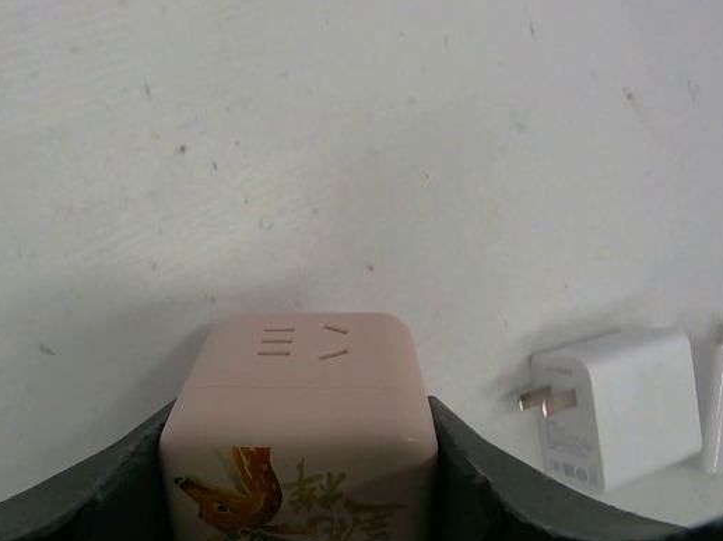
Is the white charger located at (614, 394)'s width under 11 cm? Write 1 for yes and 0 for no.
1
what is distance of the white charger located at (614, 394) to the camera
(Unit: centimetres) Leave out the unit.
20.0
